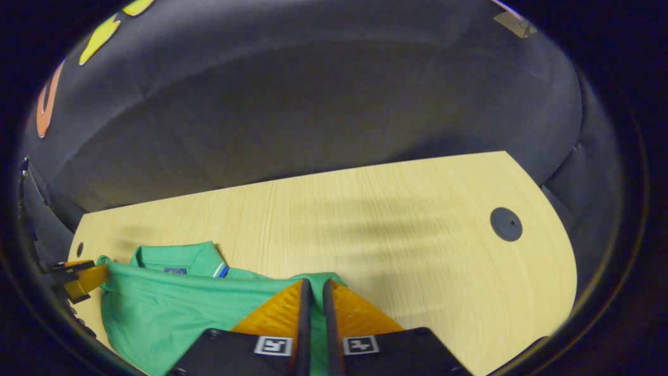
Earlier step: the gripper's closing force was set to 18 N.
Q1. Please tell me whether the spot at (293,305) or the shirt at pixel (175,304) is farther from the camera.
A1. shirt at pixel (175,304)

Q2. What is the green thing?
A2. A collared shirt

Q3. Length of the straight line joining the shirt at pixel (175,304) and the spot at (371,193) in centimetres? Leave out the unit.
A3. 27.2

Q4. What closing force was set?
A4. The closing force was set to 18 N.

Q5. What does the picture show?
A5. A wide-angle view of a gripper with orange fingers handling a green collared shirt on a light wood table.

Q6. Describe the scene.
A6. A light wood tabletop with round black inserts stands in front of a dark grey padded or fabric surface. A green collared garment lies at the left of the tabletop, held by orange-tipped gripper fingers at the bottom, with another orange and black gripper at its left edge. Some yellow and orange shapes show on the dark surface at the upper left.

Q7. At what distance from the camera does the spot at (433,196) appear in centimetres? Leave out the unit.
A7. 23.0

